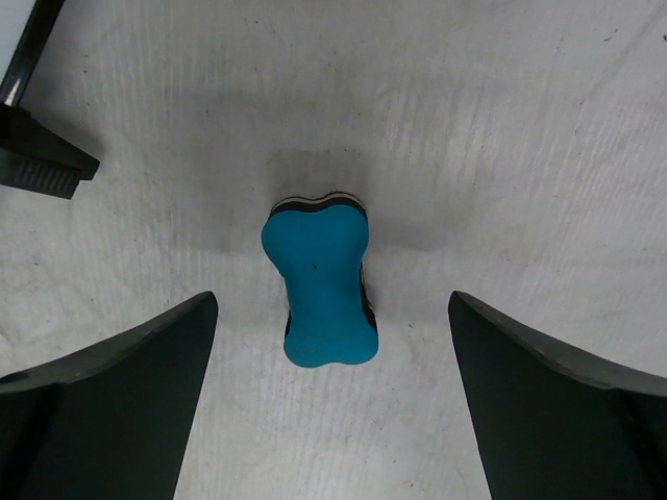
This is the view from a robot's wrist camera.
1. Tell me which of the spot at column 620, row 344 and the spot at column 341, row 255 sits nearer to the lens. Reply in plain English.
Pretty sure it's the spot at column 341, row 255.
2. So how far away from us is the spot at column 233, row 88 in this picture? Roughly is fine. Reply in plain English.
Roughly 15 centimeters.
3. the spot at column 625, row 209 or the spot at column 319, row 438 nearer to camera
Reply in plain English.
The spot at column 625, row 209, by the look of it.
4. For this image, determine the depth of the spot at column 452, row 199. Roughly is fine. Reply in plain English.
It's roughly 17 centimeters from the lens.
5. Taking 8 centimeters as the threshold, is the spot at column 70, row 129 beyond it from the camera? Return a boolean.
True
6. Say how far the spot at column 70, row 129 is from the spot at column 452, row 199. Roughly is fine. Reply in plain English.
Roughly 15 centimeters in a straight line.
